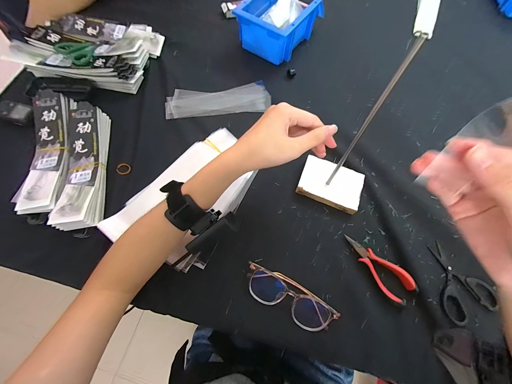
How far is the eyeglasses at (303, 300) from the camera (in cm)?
31.1
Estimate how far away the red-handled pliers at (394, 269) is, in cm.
33.6
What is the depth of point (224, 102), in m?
0.45
